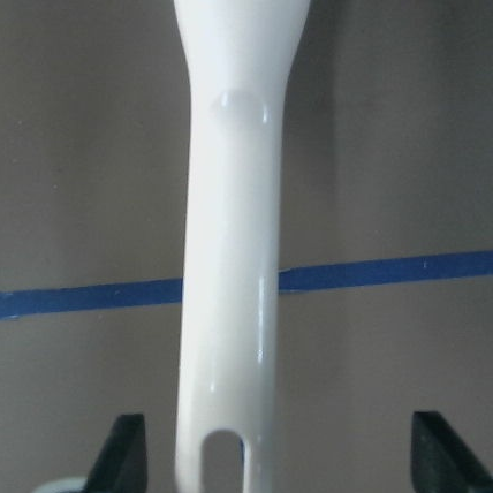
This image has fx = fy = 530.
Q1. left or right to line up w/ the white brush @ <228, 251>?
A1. Confirmed: left.

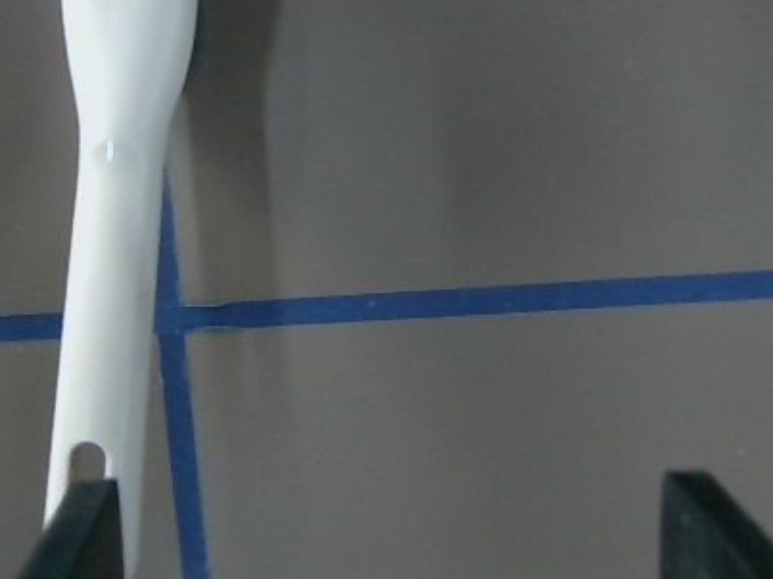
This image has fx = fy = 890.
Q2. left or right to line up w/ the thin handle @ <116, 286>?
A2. Confirmed: left.

